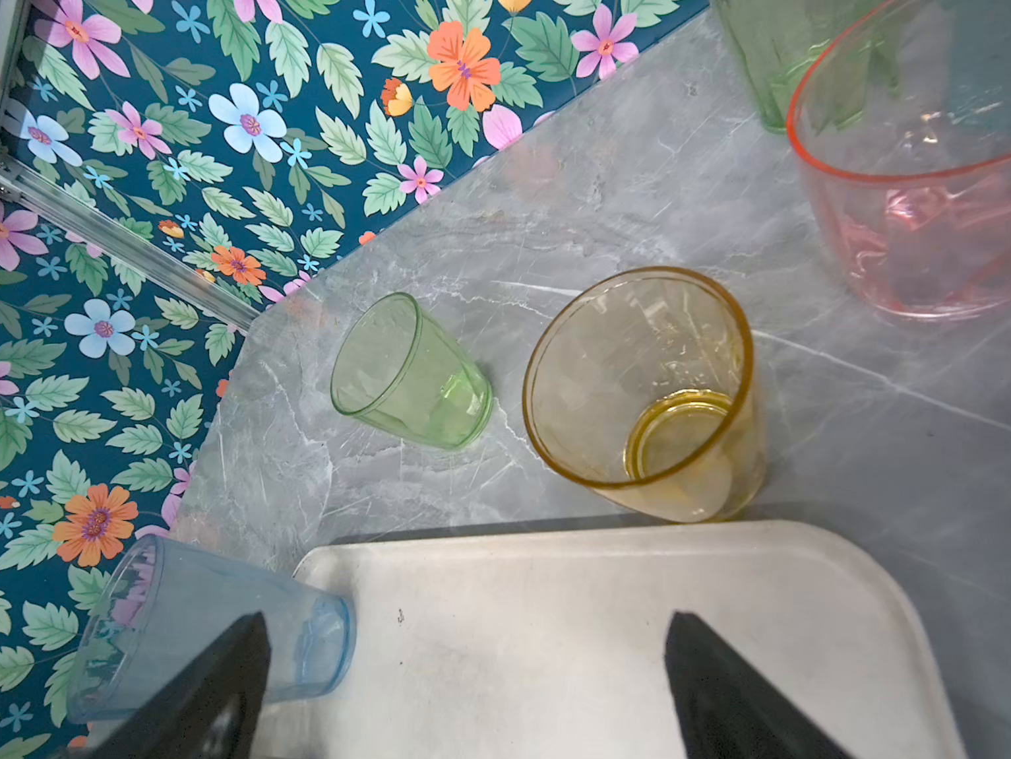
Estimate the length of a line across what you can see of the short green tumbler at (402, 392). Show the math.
Real size ≈ 7.4 cm
Endpoints: (370, 424), (455, 341)
Size in the image = √((455 - 370)² + (424 - 341)²) = 119 px
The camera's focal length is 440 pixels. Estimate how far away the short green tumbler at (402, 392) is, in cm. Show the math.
Depth = focal length · real size / size in the image = 440 · 7.4 / 119 = 27.4 cm
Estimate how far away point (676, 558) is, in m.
0.203
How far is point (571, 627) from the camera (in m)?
0.220
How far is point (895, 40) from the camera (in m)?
0.159
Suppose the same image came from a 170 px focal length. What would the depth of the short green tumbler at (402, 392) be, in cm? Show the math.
Depth = focal length · real size / size in the image = 170 · 7.4 / 119 = 10.6 cm
